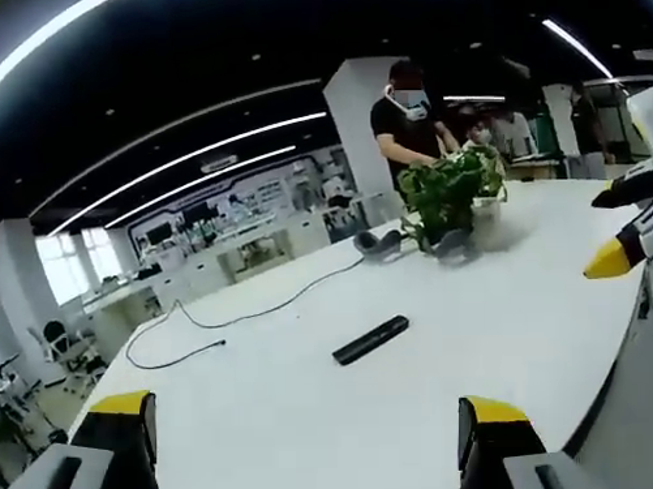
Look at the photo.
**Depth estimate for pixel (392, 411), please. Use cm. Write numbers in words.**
thirty centimetres

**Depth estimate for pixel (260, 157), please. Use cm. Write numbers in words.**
four hundred eighteen centimetres

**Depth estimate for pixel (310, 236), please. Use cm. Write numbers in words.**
two hundred eighty-four centimetres

